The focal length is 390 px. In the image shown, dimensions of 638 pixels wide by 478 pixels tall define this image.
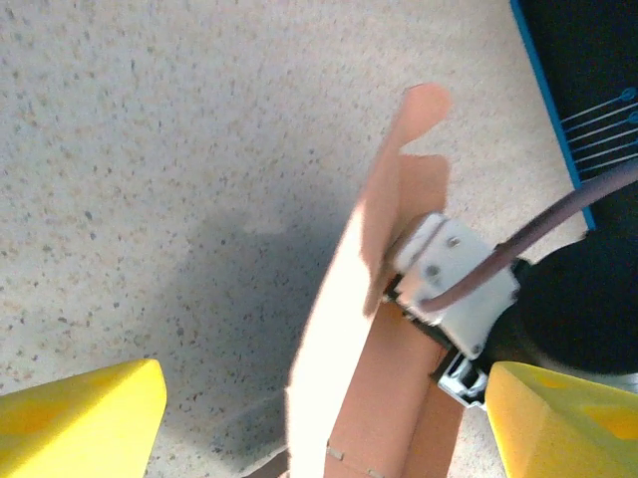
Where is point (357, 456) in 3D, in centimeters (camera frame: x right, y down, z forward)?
(2.8, 16.0, 28.3)

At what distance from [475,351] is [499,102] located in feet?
1.392

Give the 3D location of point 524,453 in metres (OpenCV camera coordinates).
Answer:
(0.041, 0.043, 0.077)

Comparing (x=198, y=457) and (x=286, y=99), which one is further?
(x=286, y=99)

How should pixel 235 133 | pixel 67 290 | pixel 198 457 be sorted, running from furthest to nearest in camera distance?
pixel 235 133, pixel 198 457, pixel 67 290

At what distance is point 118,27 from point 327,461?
1.055 feet

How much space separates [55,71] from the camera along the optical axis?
8.67 inches

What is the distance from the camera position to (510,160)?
0.515 metres

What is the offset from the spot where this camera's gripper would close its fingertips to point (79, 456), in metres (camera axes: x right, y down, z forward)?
(-0.041, 0.002, -0.030)

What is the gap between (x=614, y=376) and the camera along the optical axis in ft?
0.400

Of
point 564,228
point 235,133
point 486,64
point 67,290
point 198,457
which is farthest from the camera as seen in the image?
point 564,228

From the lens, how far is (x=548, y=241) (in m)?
0.533

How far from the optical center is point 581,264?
0.150 metres

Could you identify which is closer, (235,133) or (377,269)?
(377,269)

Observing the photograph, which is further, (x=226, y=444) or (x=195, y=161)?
(x=195, y=161)

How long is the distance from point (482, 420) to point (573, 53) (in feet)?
1.968

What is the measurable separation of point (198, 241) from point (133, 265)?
42 mm

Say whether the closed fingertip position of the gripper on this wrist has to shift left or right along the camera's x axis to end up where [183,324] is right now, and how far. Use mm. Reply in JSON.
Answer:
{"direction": "left", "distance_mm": 83}

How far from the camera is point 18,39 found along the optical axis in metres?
0.213

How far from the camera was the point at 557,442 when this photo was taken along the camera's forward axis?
67 mm

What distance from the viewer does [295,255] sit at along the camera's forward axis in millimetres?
289

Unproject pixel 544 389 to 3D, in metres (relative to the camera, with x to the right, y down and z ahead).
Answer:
(0.043, 0.029, 0.073)

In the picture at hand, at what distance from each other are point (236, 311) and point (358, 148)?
0.184 metres

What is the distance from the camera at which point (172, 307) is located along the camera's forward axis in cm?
23.2

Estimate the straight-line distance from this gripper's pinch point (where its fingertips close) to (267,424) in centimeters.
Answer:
18.3

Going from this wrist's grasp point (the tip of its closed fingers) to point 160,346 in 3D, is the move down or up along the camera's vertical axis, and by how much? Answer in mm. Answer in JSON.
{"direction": "down", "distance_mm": 28}

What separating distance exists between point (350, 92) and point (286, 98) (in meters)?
0.075
